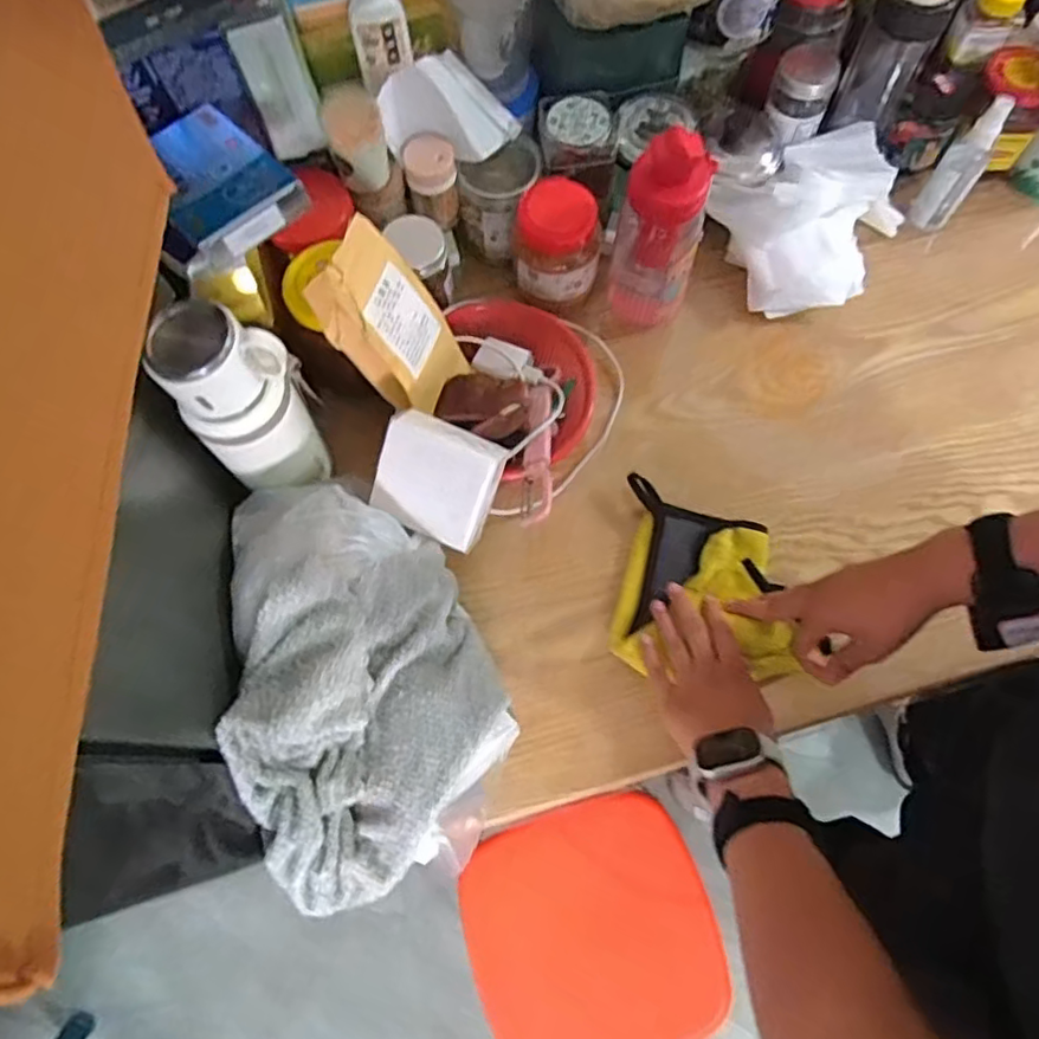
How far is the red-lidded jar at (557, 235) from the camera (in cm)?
68.0
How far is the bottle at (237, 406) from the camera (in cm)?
55.4
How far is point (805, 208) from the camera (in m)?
0.68
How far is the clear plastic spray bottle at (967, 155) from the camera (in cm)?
70.1
